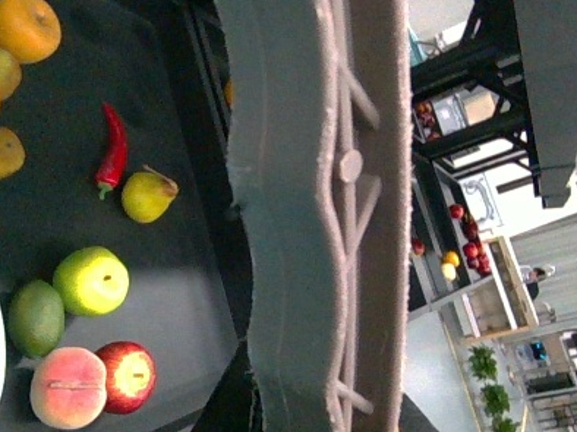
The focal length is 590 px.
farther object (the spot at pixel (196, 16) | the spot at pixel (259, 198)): The spot at pixel (196, 16).
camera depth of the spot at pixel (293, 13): 2.4 inches.
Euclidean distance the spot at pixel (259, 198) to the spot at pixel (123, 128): 32.8 inches.
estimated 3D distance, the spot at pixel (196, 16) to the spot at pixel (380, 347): 42.9 inches.
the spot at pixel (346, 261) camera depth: 2.5 inches.
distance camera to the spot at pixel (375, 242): 2.7 inches.
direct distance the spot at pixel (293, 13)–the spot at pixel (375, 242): 1.1 inches.
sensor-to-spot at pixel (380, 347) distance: 2.7 inches.
